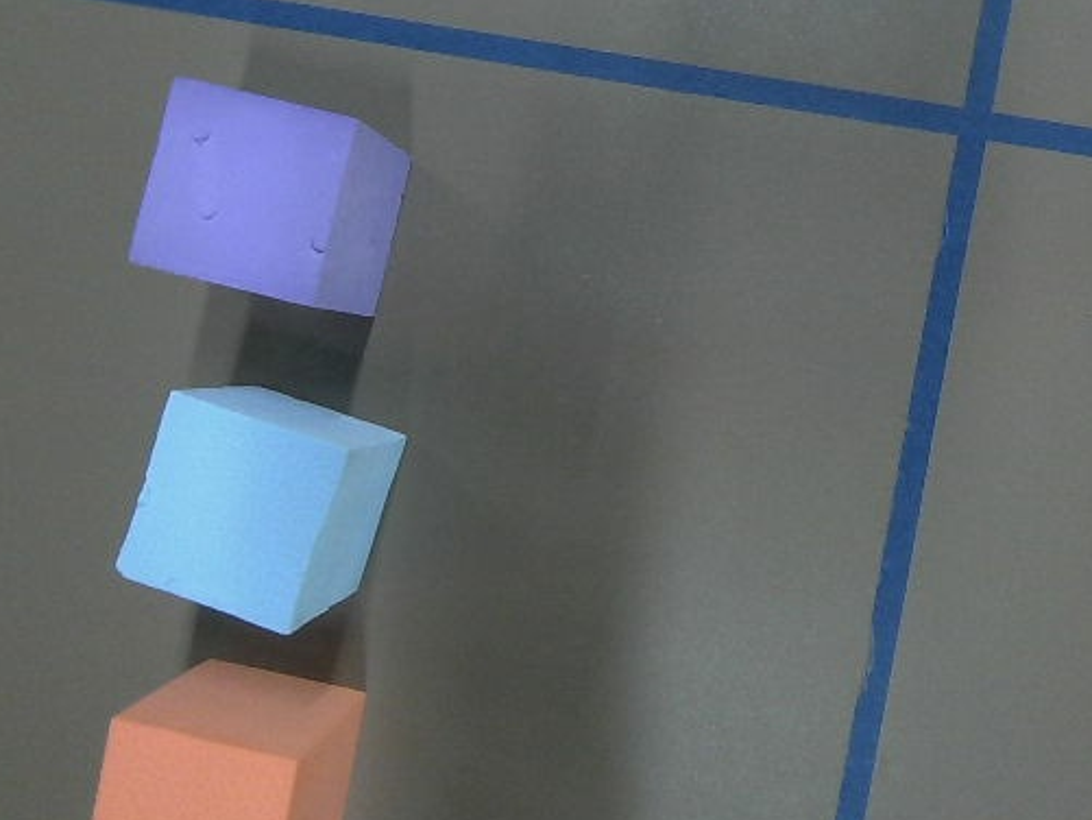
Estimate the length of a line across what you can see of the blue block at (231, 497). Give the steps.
Real size ≈ 7.8 cm
Opposite edges: (149, 470), (371, 543)
Size in the image = √((371 − 149)² + (543 − 470)²) = 234 px
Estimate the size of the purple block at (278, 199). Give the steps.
Real size ≈ 8.1 cm
Opposite edges: (150, 168), (394, 227)
Size in the image = √((394 − 150)² + (227 − 168)²) = 251 px
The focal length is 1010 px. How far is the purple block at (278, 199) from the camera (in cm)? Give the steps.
Depth = focal length × real size / size in the image = 1010 × 8.1 / 251 = 32.6 cm
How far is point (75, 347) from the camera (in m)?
0.379
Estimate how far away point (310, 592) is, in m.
0.314
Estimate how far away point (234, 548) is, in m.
0.306
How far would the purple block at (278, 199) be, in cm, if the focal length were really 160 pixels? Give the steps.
Depth = focal length × real size / size in the image = 160 × 8.1 / 251 = 5.2 cm
